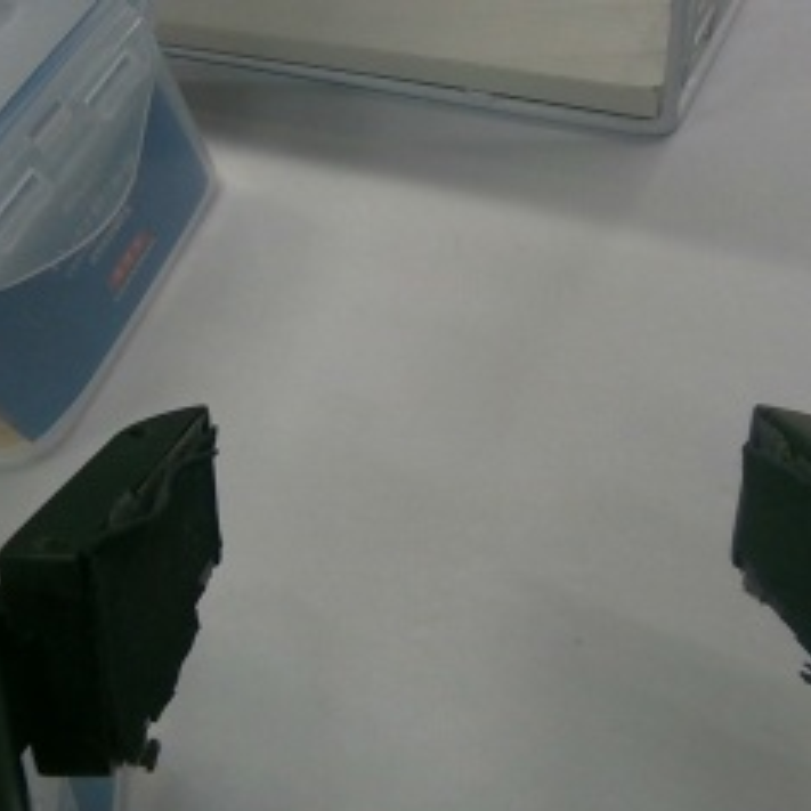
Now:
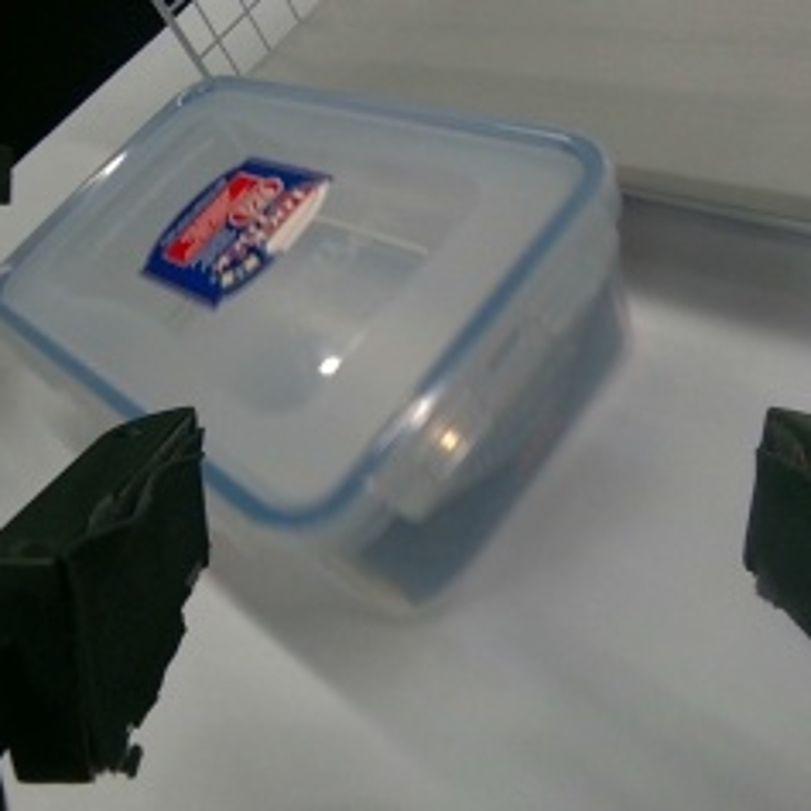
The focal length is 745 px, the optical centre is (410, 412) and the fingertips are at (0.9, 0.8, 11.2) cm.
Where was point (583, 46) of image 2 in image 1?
out of view
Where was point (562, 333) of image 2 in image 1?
[115, 122]
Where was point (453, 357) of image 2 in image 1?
out of view
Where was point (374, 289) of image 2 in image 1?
out of view
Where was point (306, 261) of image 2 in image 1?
out of view
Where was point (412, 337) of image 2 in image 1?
out of view
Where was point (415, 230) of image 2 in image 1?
out of view
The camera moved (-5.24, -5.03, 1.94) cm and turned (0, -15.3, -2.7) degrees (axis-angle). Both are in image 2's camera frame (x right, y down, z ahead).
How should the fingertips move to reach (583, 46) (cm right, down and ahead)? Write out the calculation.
Same point in image 1: out of view, so can't triangulate
Depth ≈ 29.3 cm
Right of the camera = (x − centre x) × depth ÷ focal length = (583 − 410) × 29.3 ÷ 745 = 6.8 cm
Down from the camera = (y − centre y) × depth ÷ focal length = (46 − 412) × 29.3 ÷ 745 = -14.4 cm
Offset = (right, down, depth) − fingertips = (6.8, -14.4, 29.3) − (0.9, 0.8, 11.2) = (5.9, -15.2, 18.1) cm
Would closing now pinch that exact spot? no
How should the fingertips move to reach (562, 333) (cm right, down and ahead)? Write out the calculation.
Same point in image 1: (115, 122)
Lens distortion: small
Corrected for the turn = (115, 122) rotated by (0, 15.3, 2.7) degrees = (340, 132)
Disparity in x = 340 − 562 = -222 px
Pixels from centre = 340 − 410 = -70 px
Depth = (focal length × move right − pixels from centre × move ahead) ÷ disparity = (745 × (-5.24) − (-70) × 1.94) ÷ (-222) = (-3903.8 − (-135.8)) ÷ (-222) = -3768 ÷ (-222) = 17.0 cm
Right of the camera = (x − centre x) × depth ÷ focal length = (562 − 410) × 17.0 ÷ 745 = 3.5 cm
Down from the camera = (y − centre y) × depth ÷ focal length = (333 − 412) × 17.0 ÷ 745 = -1.8 cm
Offset = (right, down, depth) − fingertips = (3.5, -1.8, 17.0) − (0.9, 0.8, 11.2) = (2.6, -2.6, 5.8) cm
Would closing now pinch that exact spot? no
